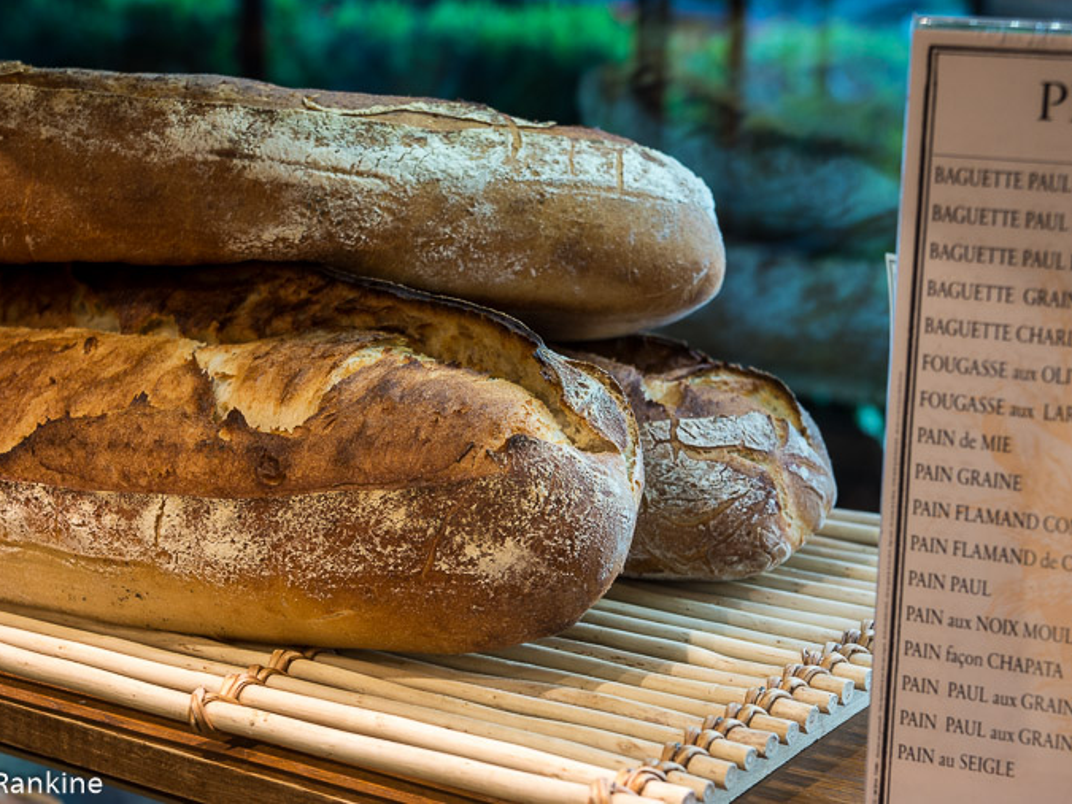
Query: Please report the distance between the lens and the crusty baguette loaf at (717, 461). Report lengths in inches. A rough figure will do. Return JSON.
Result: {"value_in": 32}
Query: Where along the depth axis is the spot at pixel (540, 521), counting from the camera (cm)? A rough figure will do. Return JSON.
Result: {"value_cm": 73}
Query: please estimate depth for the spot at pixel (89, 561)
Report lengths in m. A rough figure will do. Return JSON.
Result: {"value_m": 0.77}
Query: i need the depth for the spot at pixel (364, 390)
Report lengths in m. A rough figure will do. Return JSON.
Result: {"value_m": 0.76}
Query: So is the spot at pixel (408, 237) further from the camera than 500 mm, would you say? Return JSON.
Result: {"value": true}
